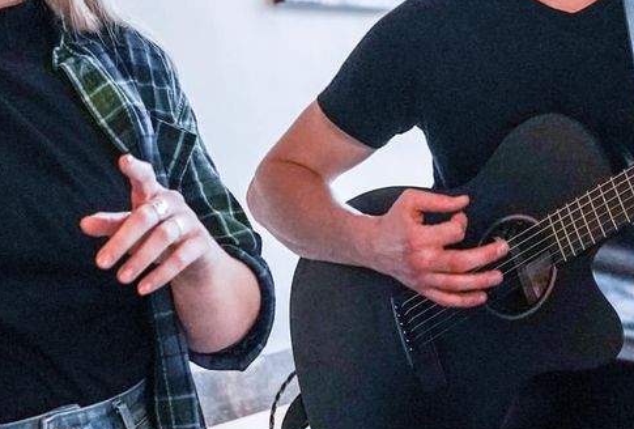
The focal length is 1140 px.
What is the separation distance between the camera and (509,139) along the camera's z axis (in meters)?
1.75

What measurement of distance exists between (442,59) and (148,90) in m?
0.56

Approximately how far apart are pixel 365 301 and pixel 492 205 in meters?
0.30

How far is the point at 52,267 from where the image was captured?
1.27 metres

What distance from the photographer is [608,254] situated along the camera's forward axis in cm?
164

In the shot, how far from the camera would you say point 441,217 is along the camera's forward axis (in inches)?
71.3

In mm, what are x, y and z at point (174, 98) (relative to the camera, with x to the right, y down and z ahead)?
(-186, -153, 1505)

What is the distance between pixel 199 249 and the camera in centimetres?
125

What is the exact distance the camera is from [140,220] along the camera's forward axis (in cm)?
116

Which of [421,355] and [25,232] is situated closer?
[25,232]

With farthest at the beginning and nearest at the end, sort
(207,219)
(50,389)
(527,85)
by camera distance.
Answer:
(527,85), (207,219), (50,389)

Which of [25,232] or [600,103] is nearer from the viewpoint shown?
[25,232]

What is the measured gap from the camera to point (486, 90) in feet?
5.84

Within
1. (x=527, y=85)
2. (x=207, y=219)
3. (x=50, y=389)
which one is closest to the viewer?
(x=50, y=389)

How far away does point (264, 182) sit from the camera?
6.78 ft

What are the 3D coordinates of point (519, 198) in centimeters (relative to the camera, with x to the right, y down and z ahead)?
(31, -3, 174)

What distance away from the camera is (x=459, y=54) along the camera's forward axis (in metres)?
1.81

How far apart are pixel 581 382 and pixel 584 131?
37cm

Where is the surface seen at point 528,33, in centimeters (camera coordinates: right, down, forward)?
(33, -28, 175)

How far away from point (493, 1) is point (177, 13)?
1.24 m

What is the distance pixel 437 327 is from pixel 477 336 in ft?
0.27

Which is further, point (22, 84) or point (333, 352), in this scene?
point (333, 352)

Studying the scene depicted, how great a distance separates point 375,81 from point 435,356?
47 centimetres
